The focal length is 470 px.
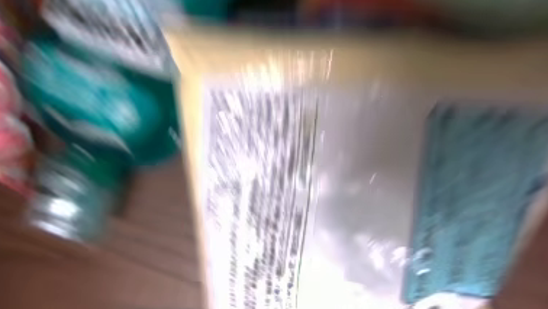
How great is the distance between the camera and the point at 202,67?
0.492 feet

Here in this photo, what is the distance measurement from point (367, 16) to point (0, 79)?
5.81 inches

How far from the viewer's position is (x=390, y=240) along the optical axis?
14.9cm

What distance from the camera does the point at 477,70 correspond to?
0.131 metres

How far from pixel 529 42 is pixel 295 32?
6.1 centimetres

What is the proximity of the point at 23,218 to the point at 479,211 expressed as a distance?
0.205 meters

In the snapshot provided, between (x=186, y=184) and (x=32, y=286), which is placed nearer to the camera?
(x=186, y=184)

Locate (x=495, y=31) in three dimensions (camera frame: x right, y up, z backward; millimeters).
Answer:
(64, 36, -148)

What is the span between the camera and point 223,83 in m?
0.149

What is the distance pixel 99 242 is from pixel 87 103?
80 millimetres

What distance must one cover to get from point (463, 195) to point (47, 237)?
19.0 cm

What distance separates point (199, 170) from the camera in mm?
157

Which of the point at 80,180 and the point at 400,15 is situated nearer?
the point at 400,15

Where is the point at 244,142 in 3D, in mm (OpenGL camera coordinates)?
(-10, 4, -151)

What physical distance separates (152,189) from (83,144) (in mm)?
42

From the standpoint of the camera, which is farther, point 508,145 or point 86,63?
point 86,63

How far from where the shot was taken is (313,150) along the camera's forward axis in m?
0.147

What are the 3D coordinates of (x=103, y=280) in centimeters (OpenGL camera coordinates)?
(-8.4, -6.2, -21.9)

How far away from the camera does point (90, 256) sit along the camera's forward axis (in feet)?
0.721

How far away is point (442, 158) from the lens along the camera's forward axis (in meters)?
0.137

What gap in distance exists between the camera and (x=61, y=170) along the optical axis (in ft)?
0.599

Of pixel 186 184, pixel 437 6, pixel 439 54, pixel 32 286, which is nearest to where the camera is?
pixel 439 54

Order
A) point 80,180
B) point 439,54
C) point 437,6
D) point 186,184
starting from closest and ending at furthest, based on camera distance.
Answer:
1. point 439,54
2. point 437,6
3. point 80,180
4. point 186,184
